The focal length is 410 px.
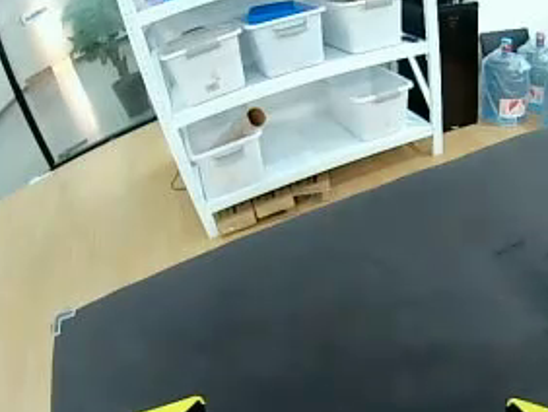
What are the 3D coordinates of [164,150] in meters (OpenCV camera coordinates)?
(-0.709, -0.361, 2.553)

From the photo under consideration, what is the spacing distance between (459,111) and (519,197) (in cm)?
165.2

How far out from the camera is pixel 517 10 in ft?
6.540

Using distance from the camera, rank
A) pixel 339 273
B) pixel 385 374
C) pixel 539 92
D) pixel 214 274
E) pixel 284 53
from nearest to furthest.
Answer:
pixel 385 374 → pixel 339 273 → pixel 214 274 → pixel 284 53 → pixel 539 92

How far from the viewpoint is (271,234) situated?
0.502 meters

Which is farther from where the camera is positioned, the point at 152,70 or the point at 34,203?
the point at 34,203

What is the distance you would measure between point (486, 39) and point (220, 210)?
1.667 metres

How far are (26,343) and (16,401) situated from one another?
294mm

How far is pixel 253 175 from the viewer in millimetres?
1648

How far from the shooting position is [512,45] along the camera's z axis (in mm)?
1873

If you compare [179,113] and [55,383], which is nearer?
[55,383]

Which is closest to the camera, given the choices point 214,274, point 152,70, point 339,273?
point 339,273

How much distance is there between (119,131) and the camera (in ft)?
9.980

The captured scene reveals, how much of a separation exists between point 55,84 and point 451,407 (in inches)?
127.16

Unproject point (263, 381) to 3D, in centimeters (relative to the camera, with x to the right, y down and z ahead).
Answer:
(-1.3, 15.4, 33.9)

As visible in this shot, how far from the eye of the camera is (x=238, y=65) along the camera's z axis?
141.1 centimetres

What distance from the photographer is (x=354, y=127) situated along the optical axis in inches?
68.06

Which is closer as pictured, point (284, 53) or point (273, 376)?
point (273, 376)

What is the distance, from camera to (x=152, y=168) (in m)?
2.395

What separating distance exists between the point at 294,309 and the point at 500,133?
74.77 inches

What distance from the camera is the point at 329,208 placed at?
51.2 cm

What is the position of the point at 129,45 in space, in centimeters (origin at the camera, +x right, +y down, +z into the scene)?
(-109.6, -117.9, 272.3)

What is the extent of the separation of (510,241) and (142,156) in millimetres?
2490
